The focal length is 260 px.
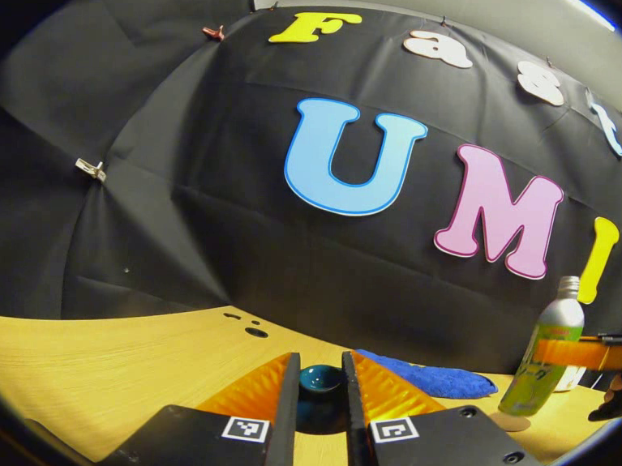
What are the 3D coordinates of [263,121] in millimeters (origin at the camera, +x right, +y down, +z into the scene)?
(-128, -340, 630)

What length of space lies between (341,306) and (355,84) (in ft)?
2.224

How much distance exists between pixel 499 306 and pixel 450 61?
2.765 feet

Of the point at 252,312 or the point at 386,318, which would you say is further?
the point at 252,312

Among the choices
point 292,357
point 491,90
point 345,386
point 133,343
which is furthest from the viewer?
point 491,90

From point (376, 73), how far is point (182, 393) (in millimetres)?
899

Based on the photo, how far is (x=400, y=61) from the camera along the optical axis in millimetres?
601

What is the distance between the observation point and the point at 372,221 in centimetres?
56.8

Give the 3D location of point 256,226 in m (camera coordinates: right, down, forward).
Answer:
(-0.132, -0.018, 0.621)

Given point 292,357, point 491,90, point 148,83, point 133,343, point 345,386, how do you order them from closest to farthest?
point 345,386 < point 292,357 < point 133,343 < point 148,83 < point 491,90

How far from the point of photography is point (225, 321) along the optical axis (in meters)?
0.549

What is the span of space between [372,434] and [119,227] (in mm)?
687

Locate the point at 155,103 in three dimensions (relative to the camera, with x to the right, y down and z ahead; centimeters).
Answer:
(-42.6, -40.1, 52.9)

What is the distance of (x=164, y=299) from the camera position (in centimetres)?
61.3

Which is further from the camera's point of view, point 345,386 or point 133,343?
point 133,343

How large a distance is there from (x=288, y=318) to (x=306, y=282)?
125mm

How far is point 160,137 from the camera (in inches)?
22.41

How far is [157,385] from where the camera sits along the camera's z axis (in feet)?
0.671

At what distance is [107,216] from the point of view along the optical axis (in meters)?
0.492

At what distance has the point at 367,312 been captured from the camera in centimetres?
57.8

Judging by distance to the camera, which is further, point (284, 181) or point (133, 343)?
point (284, 181)

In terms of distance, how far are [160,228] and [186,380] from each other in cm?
47.6

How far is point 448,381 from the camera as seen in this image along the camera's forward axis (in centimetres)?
40.1
